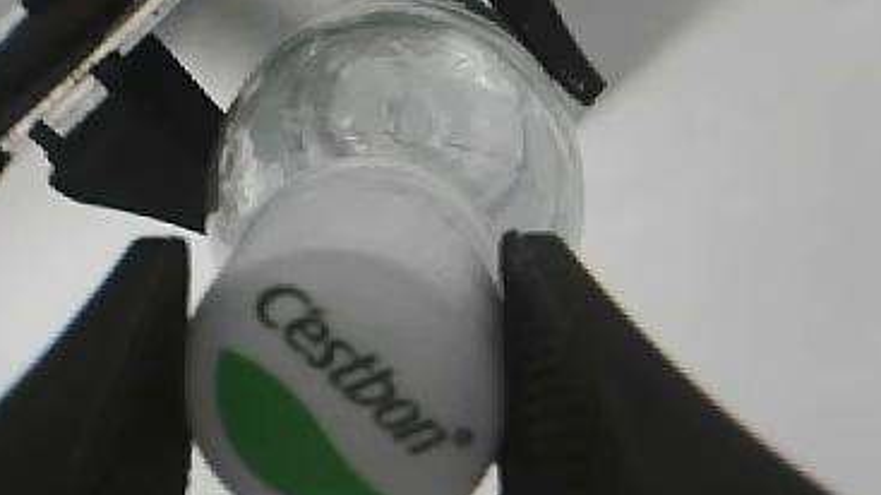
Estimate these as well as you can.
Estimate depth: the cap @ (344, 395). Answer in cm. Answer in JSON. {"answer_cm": 10.6}
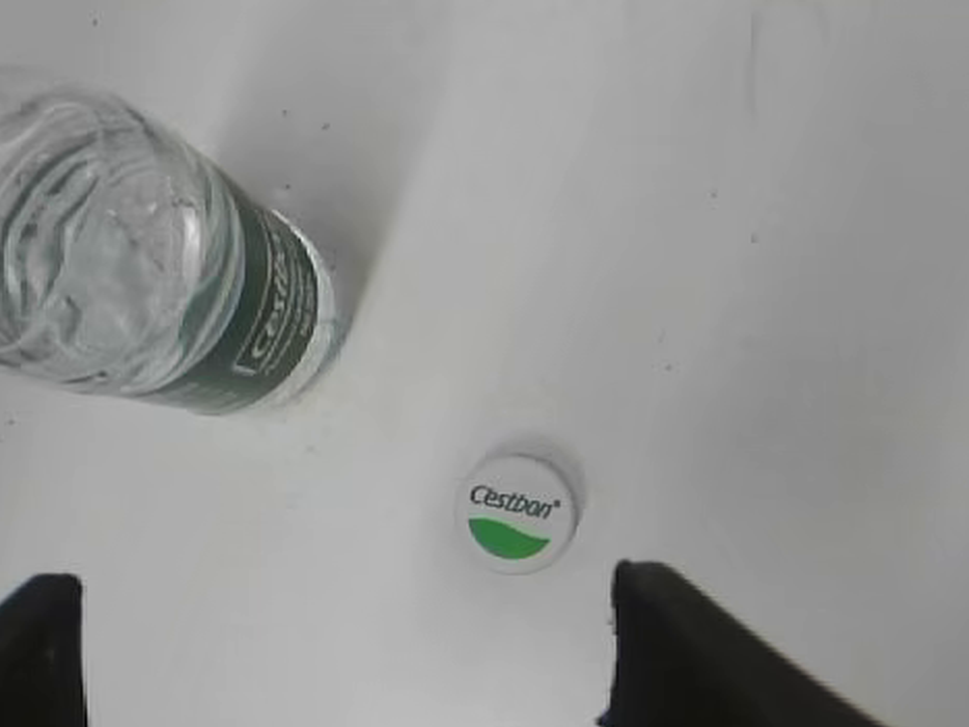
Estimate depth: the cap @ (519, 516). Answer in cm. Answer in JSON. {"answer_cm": 26.6}
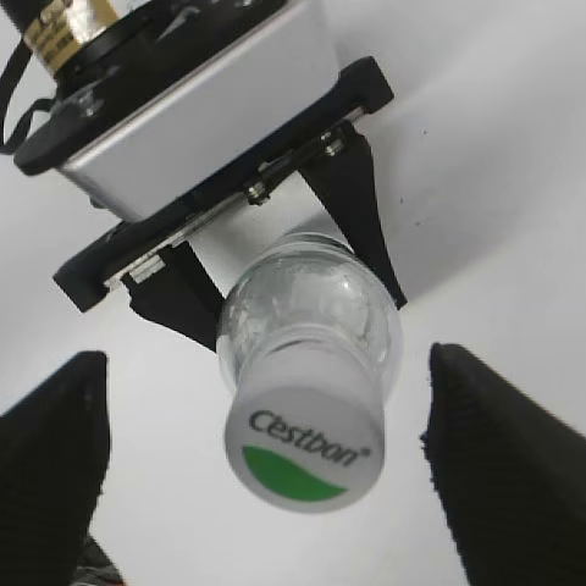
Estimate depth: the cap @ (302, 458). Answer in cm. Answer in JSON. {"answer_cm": 11.5}
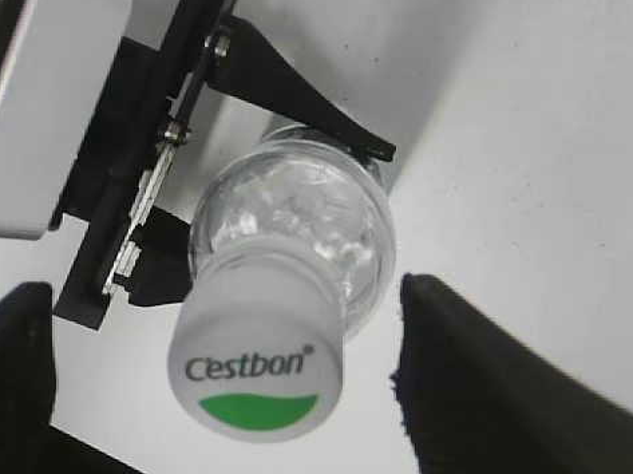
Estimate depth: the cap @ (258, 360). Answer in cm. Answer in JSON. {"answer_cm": 11.4}
